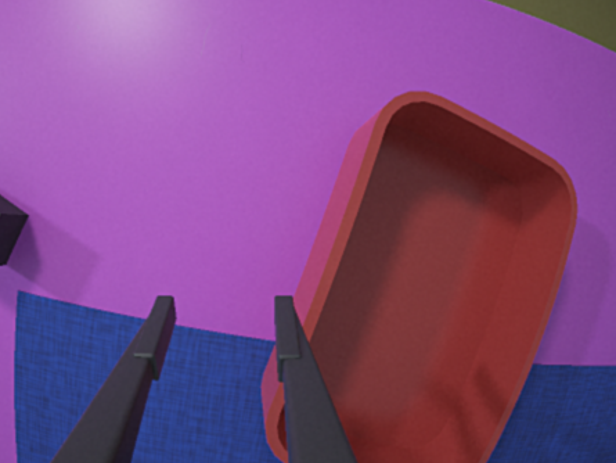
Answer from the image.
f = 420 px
Along the camera's viewing axis, the point at 155,268 is 172 millimeters out.
The depth at the point at 339,402 is 180 millimeters.
Out of the point at 559,14 and the point at 404,405, the one further from the camera is the point at 559,14.
